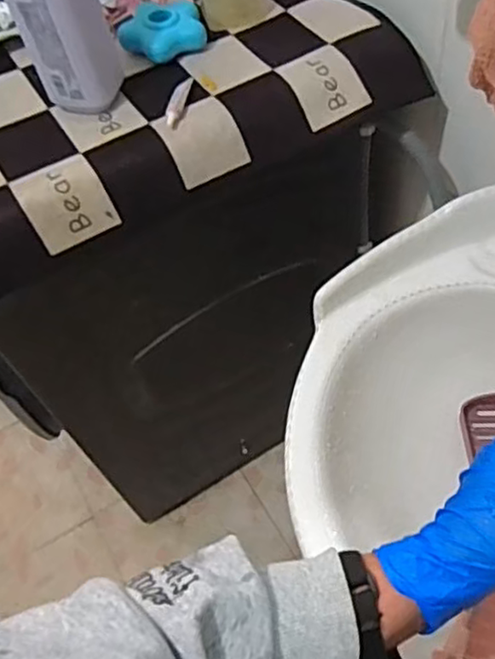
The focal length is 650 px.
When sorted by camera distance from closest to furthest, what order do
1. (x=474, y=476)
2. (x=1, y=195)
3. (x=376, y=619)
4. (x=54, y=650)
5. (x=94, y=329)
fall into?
(x=54, y=650)
(x=376, y=619)
(x=474, y=476)
(x=1, y=195)
(x=94, y=329)

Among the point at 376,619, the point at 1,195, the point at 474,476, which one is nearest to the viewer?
the point at 376,619

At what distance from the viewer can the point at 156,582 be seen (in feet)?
1.092

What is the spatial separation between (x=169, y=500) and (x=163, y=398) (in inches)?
12.11

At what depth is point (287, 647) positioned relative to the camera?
307mm

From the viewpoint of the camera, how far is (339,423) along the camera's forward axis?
61.7cm

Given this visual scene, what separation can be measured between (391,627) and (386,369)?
359 millimetres

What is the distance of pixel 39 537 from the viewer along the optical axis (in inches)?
53.28

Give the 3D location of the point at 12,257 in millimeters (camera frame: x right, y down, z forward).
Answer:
(-234, -73, 694)

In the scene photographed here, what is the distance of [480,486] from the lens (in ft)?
1.107

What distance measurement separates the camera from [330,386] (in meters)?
0.623

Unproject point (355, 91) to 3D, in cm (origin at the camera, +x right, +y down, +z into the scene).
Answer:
(12.8, -27.8, 75.0)

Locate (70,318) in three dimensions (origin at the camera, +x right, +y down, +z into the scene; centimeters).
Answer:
(-20.8, -1.2, 81.2)

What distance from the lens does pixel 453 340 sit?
2.126 ft

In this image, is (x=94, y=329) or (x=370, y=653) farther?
(x=94, y=329)

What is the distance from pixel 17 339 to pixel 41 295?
0.213 feet

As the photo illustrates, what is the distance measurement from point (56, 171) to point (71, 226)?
0.057 m

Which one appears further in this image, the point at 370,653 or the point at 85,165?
the point at 85,165

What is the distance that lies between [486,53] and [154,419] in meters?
0.728

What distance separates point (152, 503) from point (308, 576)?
919 millimetres

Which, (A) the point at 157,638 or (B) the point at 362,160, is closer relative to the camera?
(A) the point at 157,638

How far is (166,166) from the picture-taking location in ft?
2.452

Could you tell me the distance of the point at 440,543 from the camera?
0.328 m
